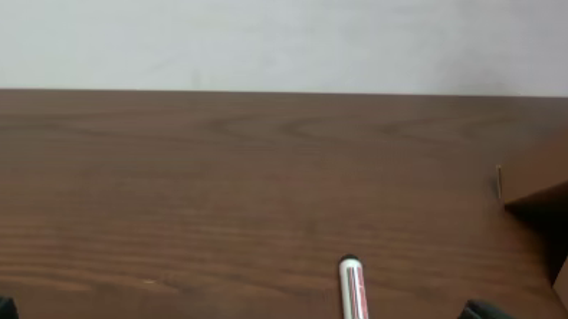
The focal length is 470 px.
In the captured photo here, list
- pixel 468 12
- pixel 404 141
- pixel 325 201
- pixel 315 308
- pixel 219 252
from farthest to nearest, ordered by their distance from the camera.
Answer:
pixel 468 12
pixel 404 141
pixel 325 201
pixel 219 252
pixel 315 308

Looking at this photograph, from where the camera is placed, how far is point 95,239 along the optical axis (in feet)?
1.179

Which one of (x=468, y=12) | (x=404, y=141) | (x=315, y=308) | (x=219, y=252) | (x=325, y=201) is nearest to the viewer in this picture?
(x=315, y=308)

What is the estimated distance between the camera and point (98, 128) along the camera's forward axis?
0.515m

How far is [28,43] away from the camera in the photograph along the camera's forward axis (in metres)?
0.559

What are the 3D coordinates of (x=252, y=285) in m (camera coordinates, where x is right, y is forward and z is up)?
(-0.023, 0.330, -0.089)

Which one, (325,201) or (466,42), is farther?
(466,42)

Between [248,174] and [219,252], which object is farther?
[248,174]

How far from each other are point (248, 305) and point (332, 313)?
56mm

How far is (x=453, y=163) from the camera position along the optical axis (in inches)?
19.25

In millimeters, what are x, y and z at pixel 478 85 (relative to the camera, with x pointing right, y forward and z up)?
(243, 618, 93)

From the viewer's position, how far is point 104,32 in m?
0.555

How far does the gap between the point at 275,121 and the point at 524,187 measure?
26.4 cm

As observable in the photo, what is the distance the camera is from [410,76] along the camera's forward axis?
607mm

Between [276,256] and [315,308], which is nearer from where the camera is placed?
[315,308]

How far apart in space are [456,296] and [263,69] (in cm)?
36.0

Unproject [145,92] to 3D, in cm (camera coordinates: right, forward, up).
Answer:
(-18.4, 60.6, 8.9)

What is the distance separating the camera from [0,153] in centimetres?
45.9

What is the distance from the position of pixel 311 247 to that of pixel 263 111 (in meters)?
0.242

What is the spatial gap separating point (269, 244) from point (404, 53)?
33.6 cm

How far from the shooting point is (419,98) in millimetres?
622

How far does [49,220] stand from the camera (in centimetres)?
37.5

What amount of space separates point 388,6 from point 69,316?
0.465 metres
